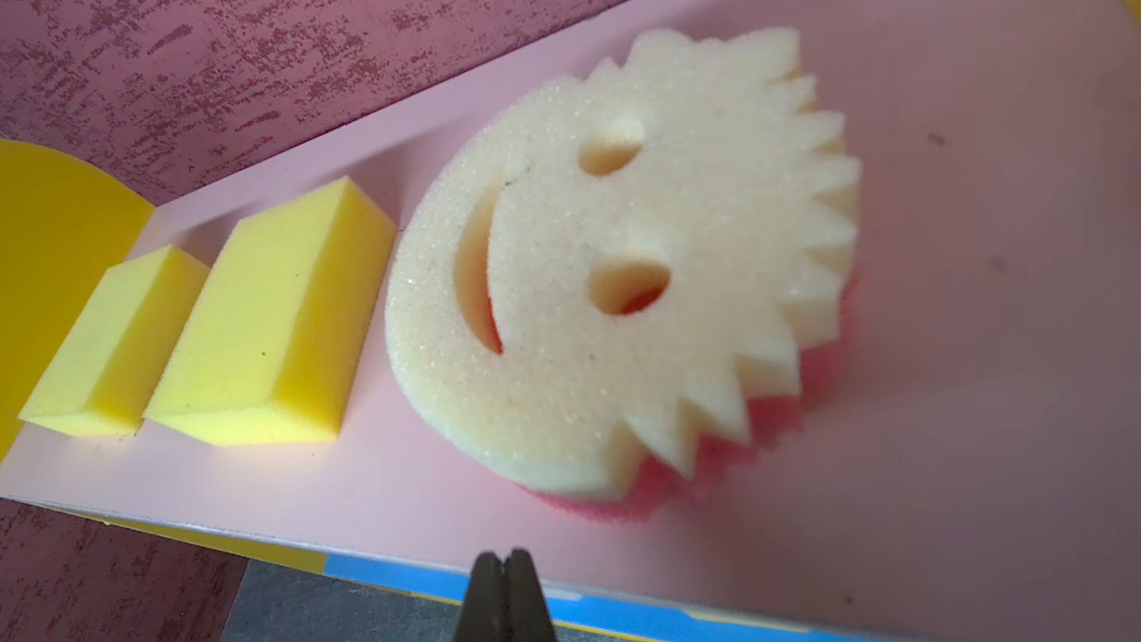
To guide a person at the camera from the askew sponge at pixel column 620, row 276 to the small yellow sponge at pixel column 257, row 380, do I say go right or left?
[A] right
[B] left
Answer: B
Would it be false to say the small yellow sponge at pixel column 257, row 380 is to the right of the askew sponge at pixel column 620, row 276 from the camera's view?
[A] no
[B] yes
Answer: B
